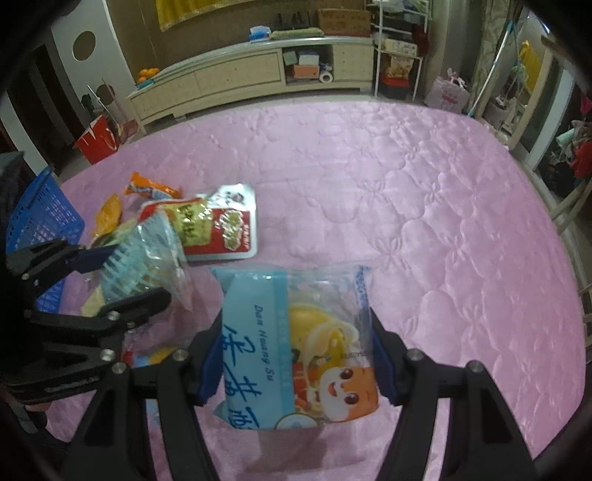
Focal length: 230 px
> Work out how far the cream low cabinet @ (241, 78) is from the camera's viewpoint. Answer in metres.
1.083 metres
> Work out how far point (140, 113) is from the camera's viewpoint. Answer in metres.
1.120 metres
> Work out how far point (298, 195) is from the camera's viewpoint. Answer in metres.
0.234 metres
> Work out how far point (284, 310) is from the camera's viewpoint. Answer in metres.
0.096 metres
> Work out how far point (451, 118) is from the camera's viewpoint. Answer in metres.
0.305 metres
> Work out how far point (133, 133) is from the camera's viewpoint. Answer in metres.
1.373 metres
